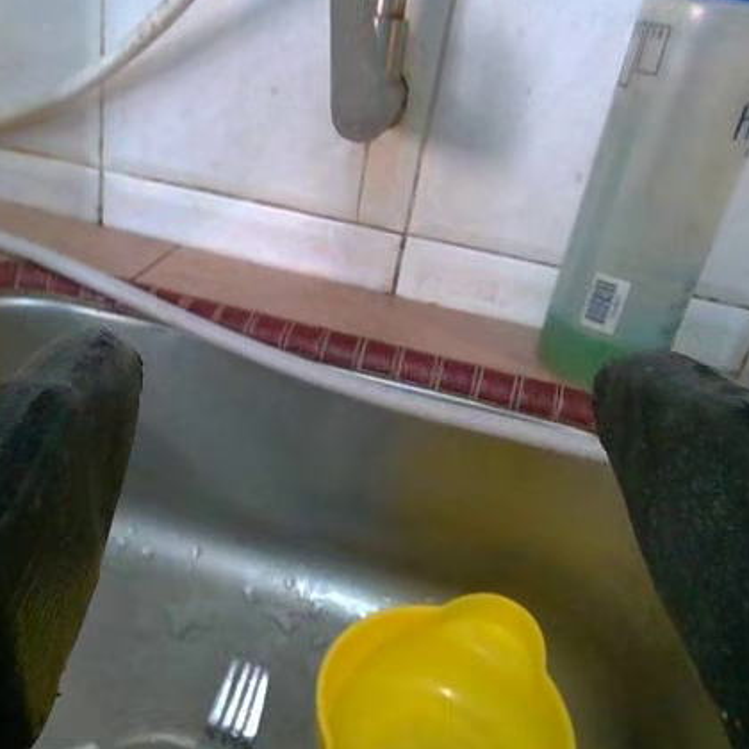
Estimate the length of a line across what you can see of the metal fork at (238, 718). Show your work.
True size ~ 2.3 cm
Edge pixels: (212, 709), (257, 726)
Size in the image = sqrt((257 - 212)**2 + (726 - 709)**2) = 48 px
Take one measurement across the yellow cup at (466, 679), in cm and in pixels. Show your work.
True size ~ 10.9 cm
Edge pixels: (318, 679), (551, 679)
Size in the image = 551 - 318 = 233 px
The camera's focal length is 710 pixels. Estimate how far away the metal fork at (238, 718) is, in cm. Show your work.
Depth = focal length * true size / size in the image = 710 * 2.3 / 48 = 34.0 cm
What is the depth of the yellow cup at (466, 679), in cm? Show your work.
Depth = focal length * true size / size in the image = 710 * 10.9 / 233 = 33.2 cm
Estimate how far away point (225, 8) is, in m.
0.38
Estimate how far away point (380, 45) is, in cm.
31.0
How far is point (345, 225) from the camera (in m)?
0.41
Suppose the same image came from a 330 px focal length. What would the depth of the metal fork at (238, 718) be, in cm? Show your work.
Depth = focal length * true size / size in the image = 330 * 2.3 / 48 = 15.8 cm
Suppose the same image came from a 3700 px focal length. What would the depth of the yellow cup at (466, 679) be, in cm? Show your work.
Depth = focal length * true size / size in the image = 3700 * 10.9 / 233 = 173.1 cm
